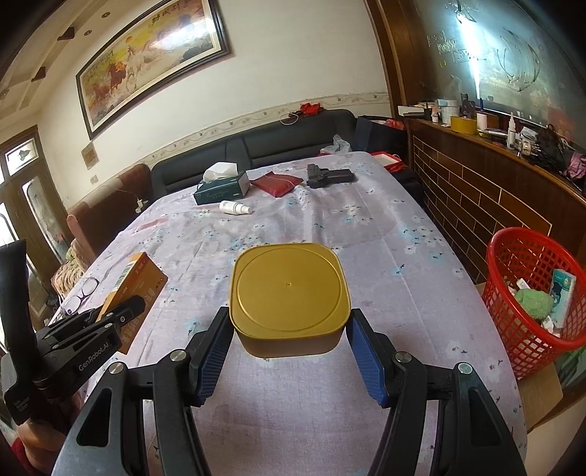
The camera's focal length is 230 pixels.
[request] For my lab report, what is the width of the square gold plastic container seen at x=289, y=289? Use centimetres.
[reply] roughly 6.5 centimeters
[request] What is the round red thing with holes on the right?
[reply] A plastic basket
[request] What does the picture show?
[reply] A room with a long table covered in a patterned cloth, a gold container in front, black gripper parts at the lower edge, a dark sofa behind, a red basket on the right and a framed picture on the wall.
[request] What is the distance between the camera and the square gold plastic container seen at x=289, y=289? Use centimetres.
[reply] 11.9 centimeters.
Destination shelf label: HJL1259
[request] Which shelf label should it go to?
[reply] HJL1259
